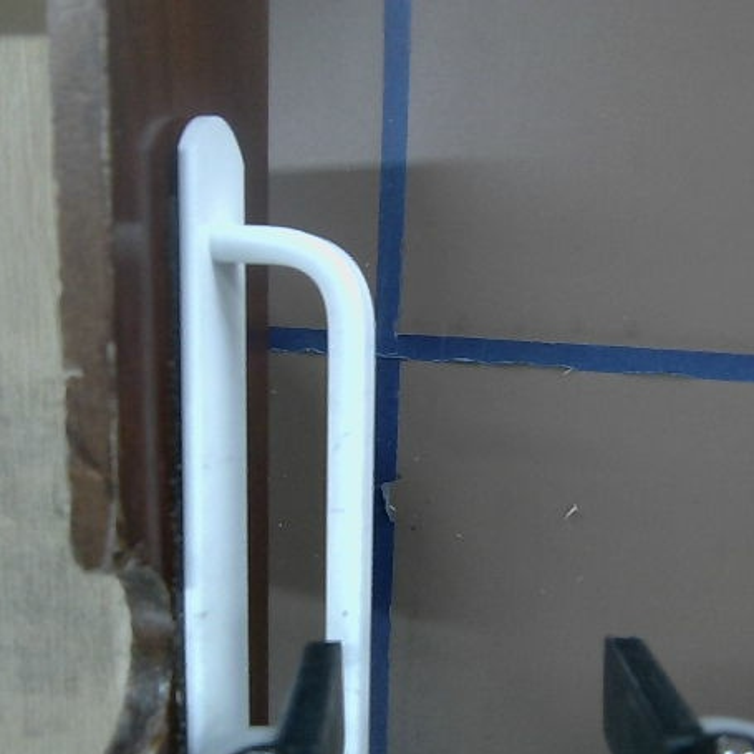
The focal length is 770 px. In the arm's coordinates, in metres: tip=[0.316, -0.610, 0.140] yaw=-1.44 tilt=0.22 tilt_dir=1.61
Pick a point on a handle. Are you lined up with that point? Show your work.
Handle: pixel (353, 497)
Going straight down, the gripper lands at: (526, 524)
Gap right in the image ≈ -0.021 m
Gap up in the image ≈ 0.041 m
Image right, in the arm's axes = (cos(yaw), sin(yaw)) = (cos(-1.44), sin(-1.44)) = (0.130, -0.991)
Image up, in the arm's axes = (-sin(yaw), cos(yaw)) = (0.991, 0.130)
Move = gap right · image right + gap up · image up = -0.021 · (0.130, -0.991) + 0.041 · (0.991, 0.130) = (0.038, 0.026) m
Goal = tip + move = (0.316, -0.610) + (0.038, 0.026) = (0.354, -0.584) m
Distance to move = √(0.038² + 0.026²) = 0.046 m
Lined up (within 0.02 m)? 0.046 ≥ 0.02, so no
